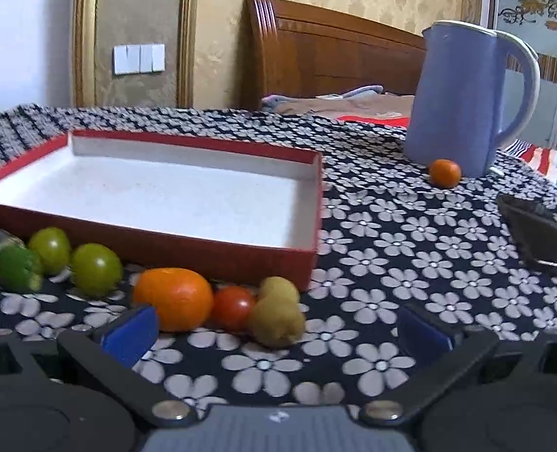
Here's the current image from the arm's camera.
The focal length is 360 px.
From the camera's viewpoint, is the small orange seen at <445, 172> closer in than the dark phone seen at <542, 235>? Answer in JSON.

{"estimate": false}

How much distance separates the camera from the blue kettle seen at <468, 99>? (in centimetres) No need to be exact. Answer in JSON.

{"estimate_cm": 46}

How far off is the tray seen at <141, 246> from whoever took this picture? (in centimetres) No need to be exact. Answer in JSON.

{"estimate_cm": 23}

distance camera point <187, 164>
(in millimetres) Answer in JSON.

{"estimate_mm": 406}

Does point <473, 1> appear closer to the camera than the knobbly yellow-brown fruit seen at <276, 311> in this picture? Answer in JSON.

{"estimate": false}

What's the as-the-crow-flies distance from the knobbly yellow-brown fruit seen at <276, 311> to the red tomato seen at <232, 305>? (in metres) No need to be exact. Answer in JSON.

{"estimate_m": 0.03}

